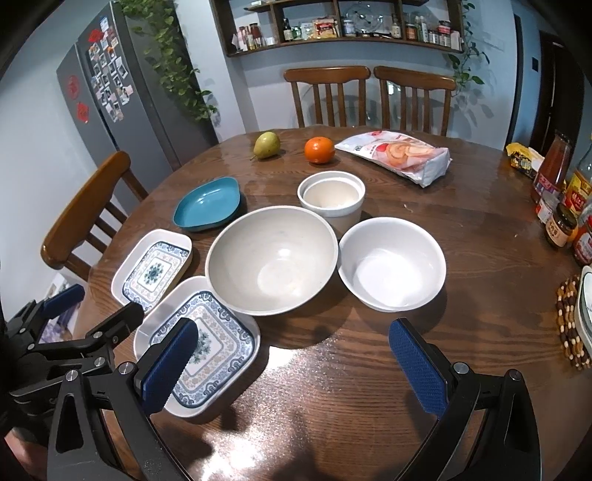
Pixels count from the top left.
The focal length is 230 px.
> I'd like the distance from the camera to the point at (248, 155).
The distance between the camera and the point at (248, 155) comes out to 0.521 meters.
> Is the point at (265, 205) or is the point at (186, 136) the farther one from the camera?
Of the two, the point at (265, 205) and the point at (186, 136), the farther is the point at (186, 136).
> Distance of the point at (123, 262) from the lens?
From the viewpoint of this photo, the point at (123, 262) is 0.325 meters away.
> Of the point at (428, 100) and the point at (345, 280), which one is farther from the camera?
Comparing the point at (345, 280) with the point at (428, 100), the object at greater depth is the point at (428, 100).
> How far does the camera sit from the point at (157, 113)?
The camera is separated from the point at (157, 113) by 0.879 meters.
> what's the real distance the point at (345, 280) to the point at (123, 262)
The point at (123, 262) lies at a distance from the point at (345, 280) of about 0.370 meters.
